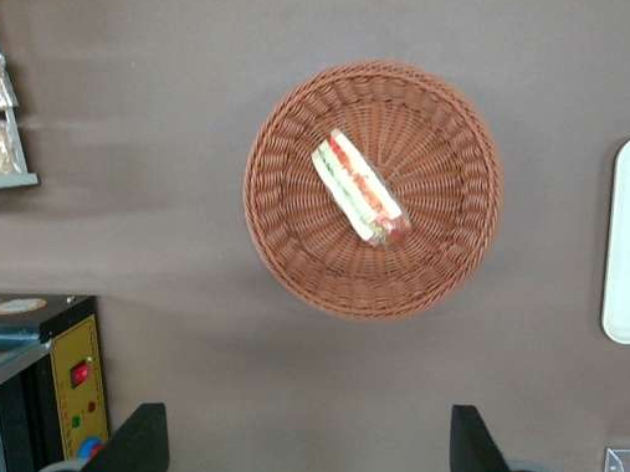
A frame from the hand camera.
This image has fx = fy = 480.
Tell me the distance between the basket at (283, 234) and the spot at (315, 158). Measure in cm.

10.1 cm

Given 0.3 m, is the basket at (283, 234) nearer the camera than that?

No

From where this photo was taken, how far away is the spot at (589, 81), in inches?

21.8 in

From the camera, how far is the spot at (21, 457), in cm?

54.8 cm

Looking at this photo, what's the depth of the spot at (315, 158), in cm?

56.0 cm

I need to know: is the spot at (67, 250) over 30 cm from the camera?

Yes

